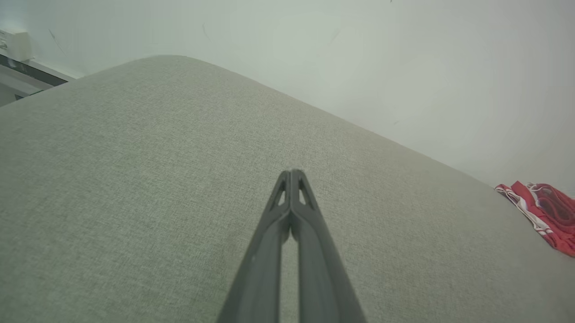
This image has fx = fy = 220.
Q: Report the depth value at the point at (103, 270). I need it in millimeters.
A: Maybe 136 millimeters.
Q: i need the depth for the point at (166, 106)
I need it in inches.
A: 10.8 inches or so.
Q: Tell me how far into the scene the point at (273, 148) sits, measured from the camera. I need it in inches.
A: Looks like 10.9 inches.
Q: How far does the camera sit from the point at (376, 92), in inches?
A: The depth is 23.5 inches.
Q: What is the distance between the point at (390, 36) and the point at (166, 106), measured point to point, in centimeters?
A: Roughly 53.4 centimeters in a straight line.
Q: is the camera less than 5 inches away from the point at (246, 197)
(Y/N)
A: N
